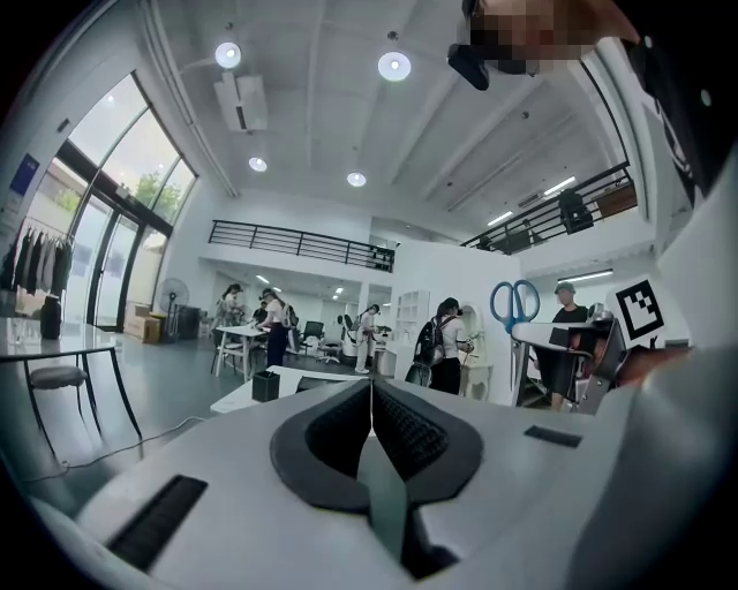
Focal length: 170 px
Tell me if the point at [308, 225] is farther away than the point at [471, 267]. Answer in JSON.

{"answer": true}

camera distance: the point at [432, 372] less than the point at [465, 231]? Answer in JSON.

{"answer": true}

Which sits closer to the camera, the point at [268, 324] or the point at [430, 328], in this frame? Answer in JSON.

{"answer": "point at [430, 328]"}

